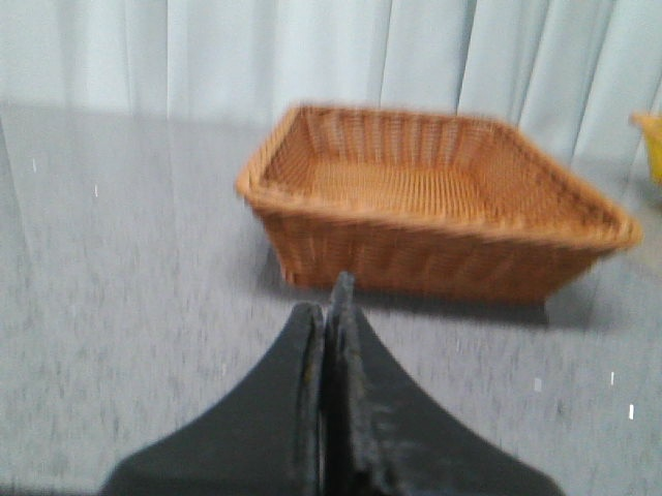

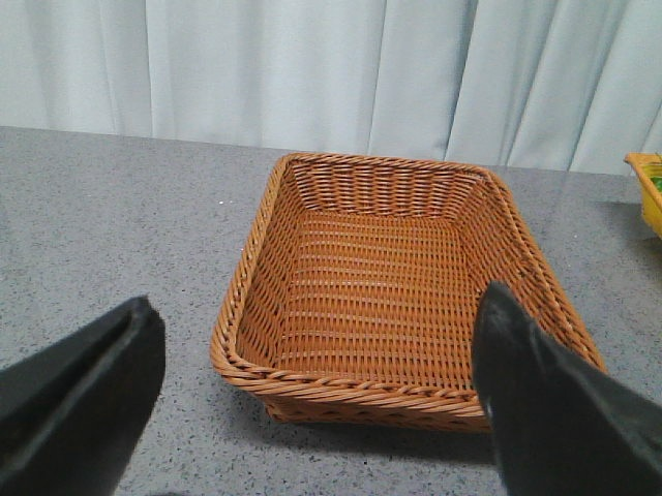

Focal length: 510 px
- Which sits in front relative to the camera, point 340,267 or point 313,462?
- Point 313,462
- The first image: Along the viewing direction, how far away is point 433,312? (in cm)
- 31.5 centimeters
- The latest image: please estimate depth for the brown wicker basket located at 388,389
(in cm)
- 28.6 centimeters
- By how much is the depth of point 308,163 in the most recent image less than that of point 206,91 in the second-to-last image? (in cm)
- 18.6 centimeters
